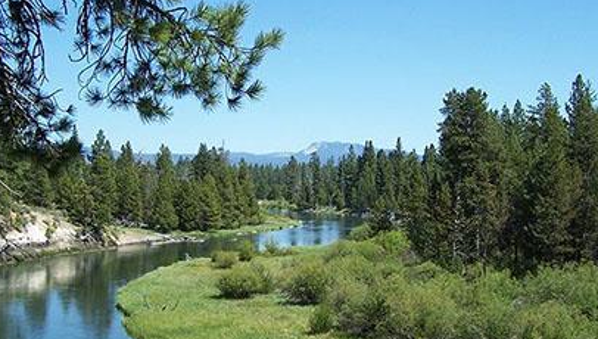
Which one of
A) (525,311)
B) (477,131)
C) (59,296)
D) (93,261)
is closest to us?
(525,311)

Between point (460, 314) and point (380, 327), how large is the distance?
12.8ft

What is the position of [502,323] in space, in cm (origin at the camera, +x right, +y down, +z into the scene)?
(744, 562, 2912)

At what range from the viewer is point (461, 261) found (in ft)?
178

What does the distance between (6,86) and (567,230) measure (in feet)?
152

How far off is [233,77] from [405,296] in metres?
26.5

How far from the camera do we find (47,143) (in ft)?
26.8

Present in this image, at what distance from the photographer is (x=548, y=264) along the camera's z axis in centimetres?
4567

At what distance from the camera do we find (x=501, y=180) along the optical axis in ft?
192

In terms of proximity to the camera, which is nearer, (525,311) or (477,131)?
(525,311)

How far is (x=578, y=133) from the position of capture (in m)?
59.3

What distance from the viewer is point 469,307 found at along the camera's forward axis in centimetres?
3246

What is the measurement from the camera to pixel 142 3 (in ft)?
23.7

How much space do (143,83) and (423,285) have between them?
97.7 ft

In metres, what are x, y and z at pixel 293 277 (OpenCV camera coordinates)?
(-0.29, 6.05, 44.32)

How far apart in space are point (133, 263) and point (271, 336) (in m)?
36.8

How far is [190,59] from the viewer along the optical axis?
24.7 feet

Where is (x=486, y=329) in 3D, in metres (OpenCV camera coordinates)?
(6.90, 5.88, 29.32)

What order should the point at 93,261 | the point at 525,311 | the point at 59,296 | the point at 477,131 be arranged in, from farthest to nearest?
the point at 93,261
the point at 477,131
the point at 59,296
the point at 525,311

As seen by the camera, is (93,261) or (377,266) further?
(93,261)

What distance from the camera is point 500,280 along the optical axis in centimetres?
3766

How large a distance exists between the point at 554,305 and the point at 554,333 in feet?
10.7
